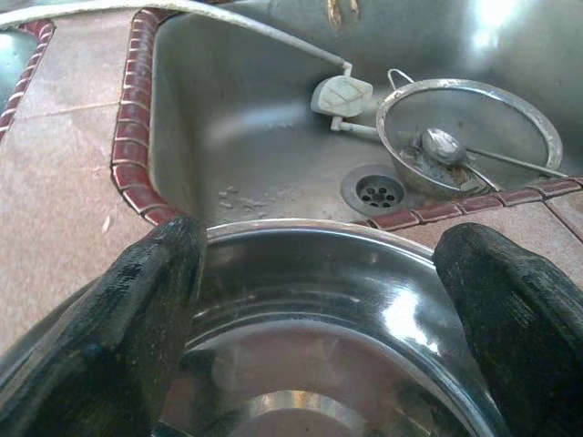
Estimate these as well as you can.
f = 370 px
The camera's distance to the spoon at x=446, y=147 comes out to 391 mm.
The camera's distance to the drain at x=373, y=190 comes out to 394 mm.
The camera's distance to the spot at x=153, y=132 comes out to 222 mm.
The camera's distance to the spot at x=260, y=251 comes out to 127 mm.
